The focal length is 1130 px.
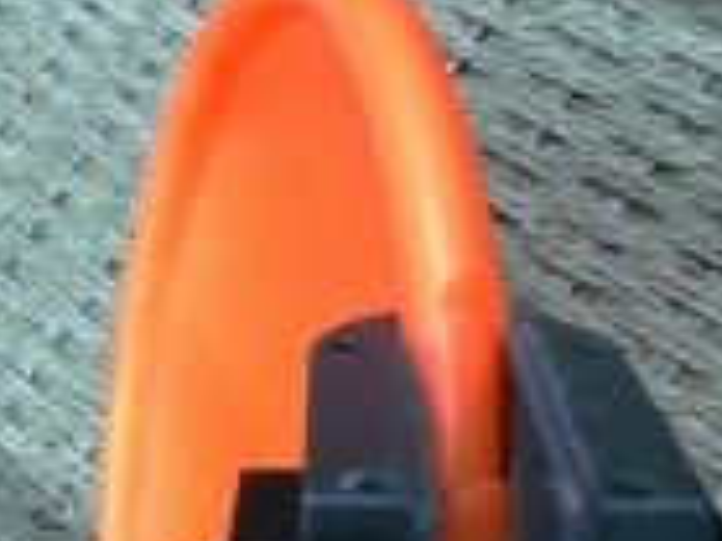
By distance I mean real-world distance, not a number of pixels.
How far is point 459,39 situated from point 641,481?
203 millimetres

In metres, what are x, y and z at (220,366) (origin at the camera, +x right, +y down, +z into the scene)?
(-0.027, 0.019, 0.218)

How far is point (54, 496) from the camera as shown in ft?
0.835

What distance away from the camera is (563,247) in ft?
0.785

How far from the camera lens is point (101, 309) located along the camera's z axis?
0.885ft

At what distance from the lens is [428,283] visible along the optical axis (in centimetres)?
9.7

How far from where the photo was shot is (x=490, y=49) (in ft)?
0.857

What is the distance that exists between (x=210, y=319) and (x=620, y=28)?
11.2cm

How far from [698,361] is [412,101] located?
13.3 cm

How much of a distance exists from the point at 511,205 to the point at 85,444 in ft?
0.362

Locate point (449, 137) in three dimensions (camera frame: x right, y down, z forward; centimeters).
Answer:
(0.8, -1.2, 10.7)

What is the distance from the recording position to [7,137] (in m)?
0.297

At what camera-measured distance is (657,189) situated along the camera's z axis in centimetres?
23.8

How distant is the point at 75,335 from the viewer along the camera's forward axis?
0.269m

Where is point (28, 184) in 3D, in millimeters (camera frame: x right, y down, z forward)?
(-85, -22, 288)

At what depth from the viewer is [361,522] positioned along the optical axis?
2.90 inches

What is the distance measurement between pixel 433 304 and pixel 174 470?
13.9cm
